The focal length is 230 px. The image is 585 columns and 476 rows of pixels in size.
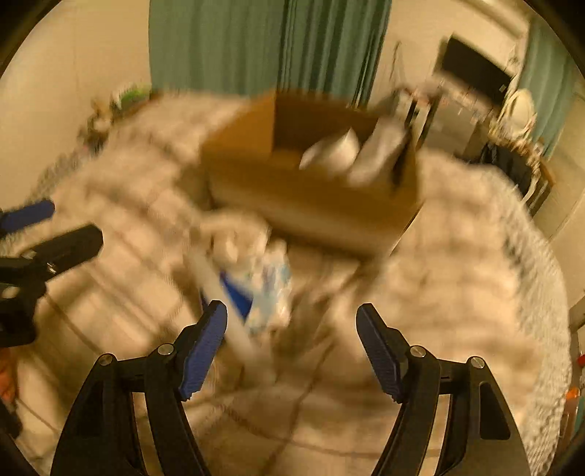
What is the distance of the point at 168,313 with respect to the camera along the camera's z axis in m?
0.165

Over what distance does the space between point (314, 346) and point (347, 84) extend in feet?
7.666

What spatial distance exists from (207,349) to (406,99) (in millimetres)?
1917

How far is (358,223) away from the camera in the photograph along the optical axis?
0.661ft

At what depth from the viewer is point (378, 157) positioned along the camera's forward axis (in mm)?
261

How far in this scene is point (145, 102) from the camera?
0.403 m

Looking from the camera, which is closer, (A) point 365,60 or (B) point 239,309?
(B) point 239,309

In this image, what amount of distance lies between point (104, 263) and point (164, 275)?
64mm

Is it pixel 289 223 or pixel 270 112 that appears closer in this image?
pixel 289 223

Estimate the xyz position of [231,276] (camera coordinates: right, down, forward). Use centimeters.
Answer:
(-5.1, 2.6, 18.4)

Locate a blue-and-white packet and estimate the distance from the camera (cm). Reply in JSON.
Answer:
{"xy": [271, 289], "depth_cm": 18.2}

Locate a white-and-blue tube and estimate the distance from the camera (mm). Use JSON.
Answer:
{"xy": [223, 289], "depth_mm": 175}

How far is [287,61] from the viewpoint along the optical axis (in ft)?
5.420

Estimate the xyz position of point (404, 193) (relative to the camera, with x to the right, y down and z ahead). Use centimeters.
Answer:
(12.2, -5.7, 22.0)

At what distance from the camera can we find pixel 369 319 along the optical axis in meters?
0.092

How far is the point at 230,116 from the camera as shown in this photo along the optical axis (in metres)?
0.354

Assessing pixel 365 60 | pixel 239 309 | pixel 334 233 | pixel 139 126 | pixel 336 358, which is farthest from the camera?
pixel 365 60

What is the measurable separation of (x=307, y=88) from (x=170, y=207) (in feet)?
7.472

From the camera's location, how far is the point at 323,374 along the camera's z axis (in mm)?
131
